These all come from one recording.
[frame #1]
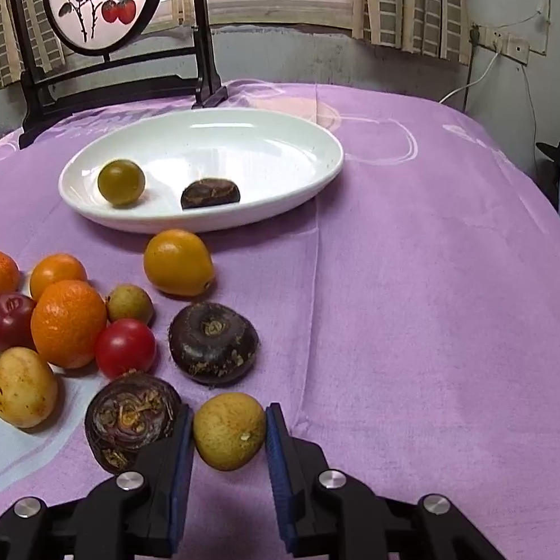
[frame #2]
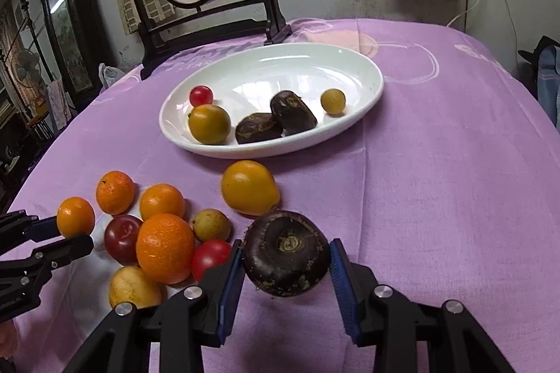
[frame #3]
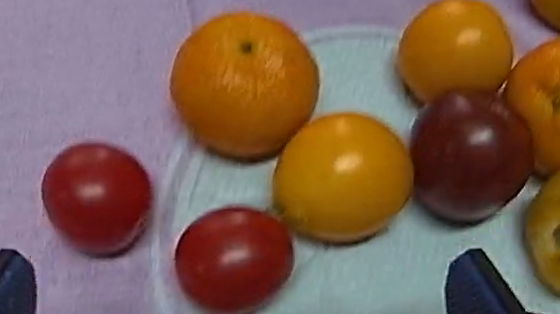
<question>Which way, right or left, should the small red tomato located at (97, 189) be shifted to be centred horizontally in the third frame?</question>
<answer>Right.</answer>
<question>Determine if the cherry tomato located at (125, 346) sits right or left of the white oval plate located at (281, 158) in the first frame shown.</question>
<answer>Left.</answer>
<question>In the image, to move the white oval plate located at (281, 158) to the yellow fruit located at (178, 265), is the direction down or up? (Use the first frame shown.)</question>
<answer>Down.</answer>
